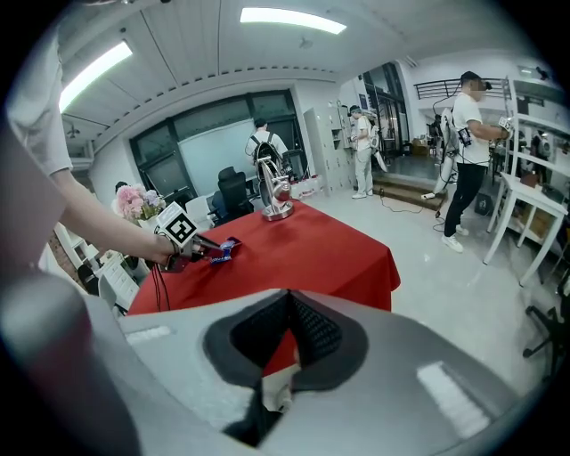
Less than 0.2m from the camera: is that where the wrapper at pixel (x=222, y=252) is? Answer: No.
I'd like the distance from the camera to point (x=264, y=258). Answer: It's roughly 0.36m from the lens.
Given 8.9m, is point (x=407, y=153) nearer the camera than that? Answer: Yes.
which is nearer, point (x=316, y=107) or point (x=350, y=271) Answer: Should be point (x=350, y=271).
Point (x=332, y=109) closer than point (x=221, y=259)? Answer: No.
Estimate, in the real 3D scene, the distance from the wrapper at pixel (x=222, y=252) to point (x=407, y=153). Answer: Roughly 7.18m.
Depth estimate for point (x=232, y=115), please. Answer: About 2.21m.
